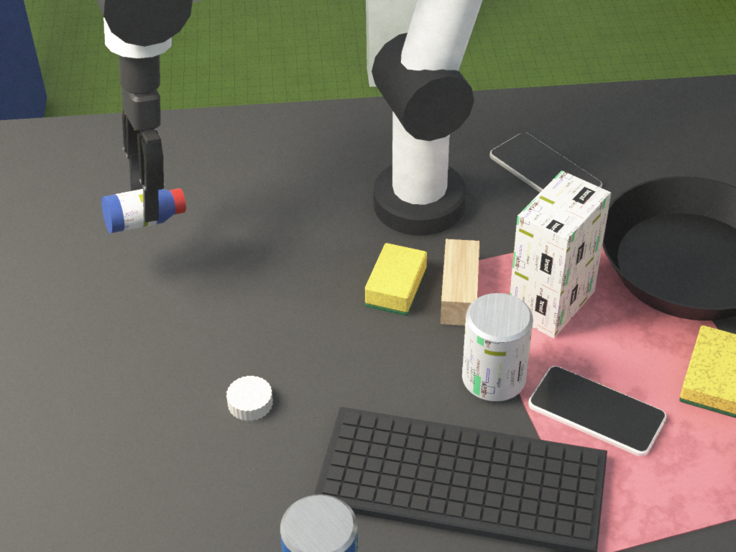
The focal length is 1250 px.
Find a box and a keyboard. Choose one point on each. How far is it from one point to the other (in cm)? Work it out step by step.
Box: pixel (559, 250), depth ~ 140.0 cm
Keyboard: pixel (466, 479), depth ~ 133.5 cm
Gap across the image ~ 27.0 cm
Depth gap = 140.0 - 133.5 = 6.5 cm
Total distance = sqrt(gap across the image**2 + depth gap**2) = sqrt(27.0**2 + 6.5**2) = 27.8 cm
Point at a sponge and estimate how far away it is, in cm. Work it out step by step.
Position in the image: (395, 279)
Opposite edges: (373, 269), (418, 288)
Size in the image = sqrt((418 - 373)**2 + (288 - 269)**2) = 49 px
True size ~ 6.0 cm
Depth = focal length * true size / size in the image = 1250 * 6.0 / 49 = 153.1 cm
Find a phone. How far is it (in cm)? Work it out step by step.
Position in the image: (598, 410)
Opposite edges: (538, 384), (656, 436)
Size in the image = sqrt((656 - 538)**2 + (436 - 384)**2) = 129 px
True size ~ 14.4 cm
Depth = focal length * true size / size in the image = 1250 * 14.4 / 129 = 139.5 cm
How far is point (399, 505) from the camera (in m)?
1.313
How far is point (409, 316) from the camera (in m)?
1.530
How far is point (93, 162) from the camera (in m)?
1.743
